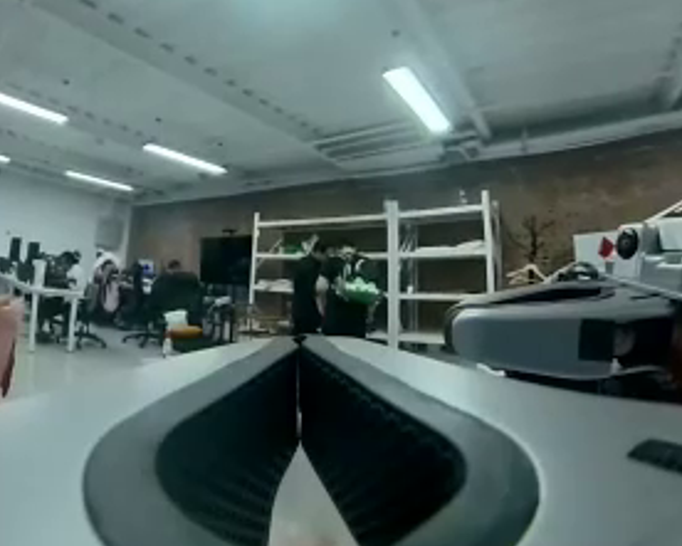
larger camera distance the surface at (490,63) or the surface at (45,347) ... surface at (45,347)
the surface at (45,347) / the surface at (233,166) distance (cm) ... 343
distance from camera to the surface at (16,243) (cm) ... 416
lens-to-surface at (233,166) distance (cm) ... 494
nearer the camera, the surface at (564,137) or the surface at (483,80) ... surface at (483,80)
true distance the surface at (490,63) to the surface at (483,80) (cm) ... 29
